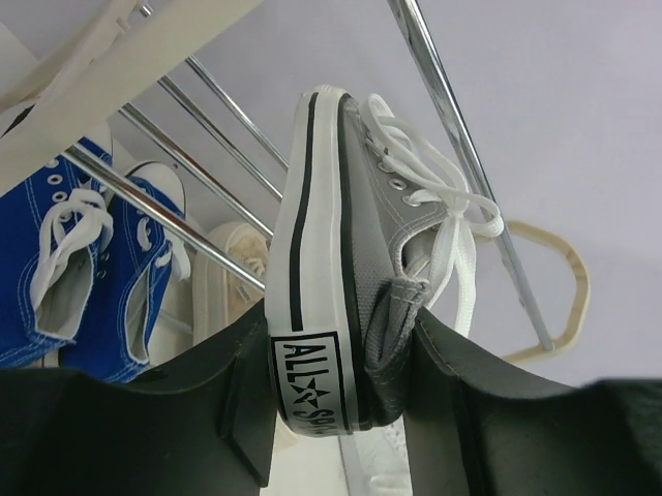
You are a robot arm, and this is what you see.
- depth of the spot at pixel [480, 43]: 40.9 cm
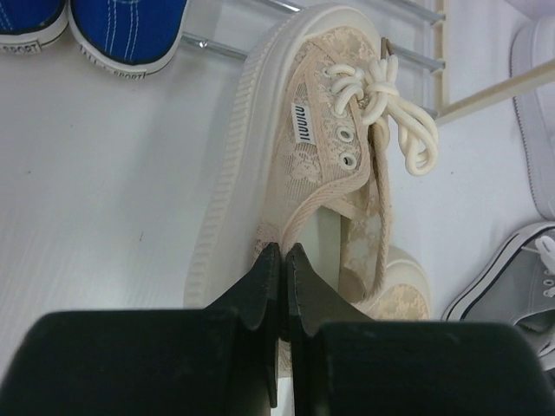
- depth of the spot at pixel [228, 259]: 14.9 cm
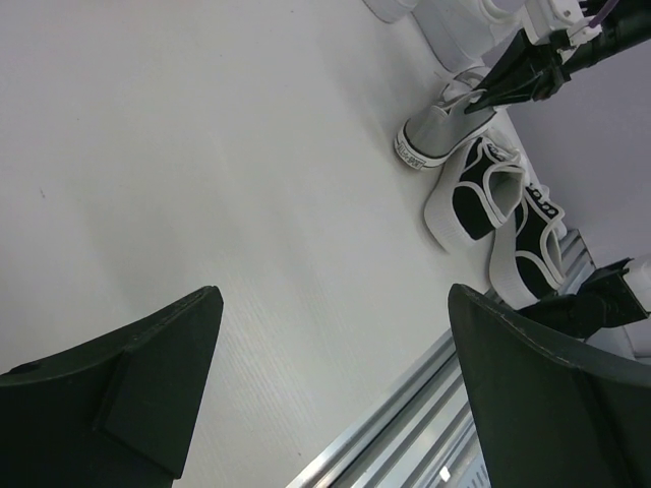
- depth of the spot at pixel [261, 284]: 34.4 cm
